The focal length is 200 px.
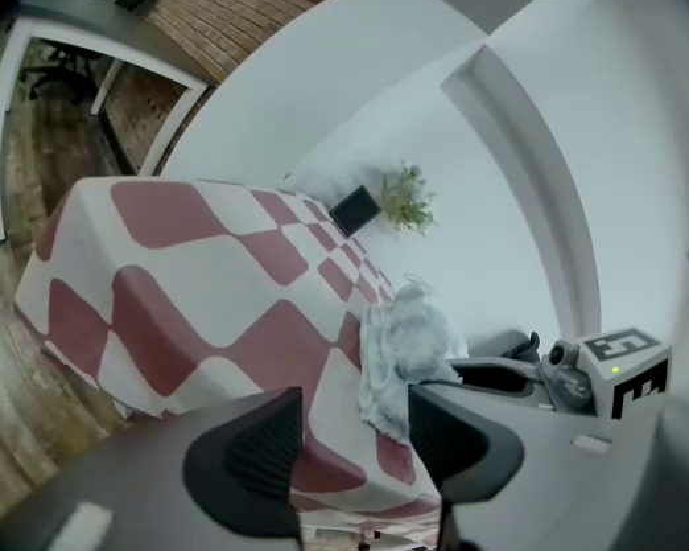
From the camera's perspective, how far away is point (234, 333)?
0.371 feet

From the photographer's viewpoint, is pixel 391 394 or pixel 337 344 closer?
pixel 391 394

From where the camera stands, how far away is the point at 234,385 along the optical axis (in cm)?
9.2

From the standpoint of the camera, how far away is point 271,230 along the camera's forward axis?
23.4cm

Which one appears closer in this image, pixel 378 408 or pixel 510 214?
pixel 378 408

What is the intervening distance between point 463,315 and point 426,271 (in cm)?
26.6

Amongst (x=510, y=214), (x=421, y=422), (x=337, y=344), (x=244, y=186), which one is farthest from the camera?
(x=510, y=214)

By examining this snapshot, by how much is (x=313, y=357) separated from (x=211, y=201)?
0.175 m

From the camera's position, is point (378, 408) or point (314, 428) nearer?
point (314, 428)

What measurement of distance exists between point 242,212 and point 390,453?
0.932 feet

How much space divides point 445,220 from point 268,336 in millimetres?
705

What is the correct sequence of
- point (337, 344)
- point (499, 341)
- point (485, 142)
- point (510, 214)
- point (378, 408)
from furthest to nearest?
point (499, 341), point (510, 214), point (485, 142), point (337, 344), point (378, 408)

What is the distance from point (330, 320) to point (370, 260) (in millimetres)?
440

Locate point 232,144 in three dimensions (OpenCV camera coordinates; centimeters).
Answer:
(-33.1, -38.8, 50.3)

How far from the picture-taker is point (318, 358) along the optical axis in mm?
158

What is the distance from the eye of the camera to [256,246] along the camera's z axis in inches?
7.51

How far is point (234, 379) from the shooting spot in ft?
0.307

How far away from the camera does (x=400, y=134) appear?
1.937 ft

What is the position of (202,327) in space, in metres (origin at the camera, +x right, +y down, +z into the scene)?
(-0.080, 0.028, 0.098)

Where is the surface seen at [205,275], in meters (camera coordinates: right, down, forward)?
(-0.094, -0.001, 0.121)

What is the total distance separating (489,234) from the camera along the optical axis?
639 mm

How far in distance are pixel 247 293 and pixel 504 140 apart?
0.906 m

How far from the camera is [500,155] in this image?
54.5cm
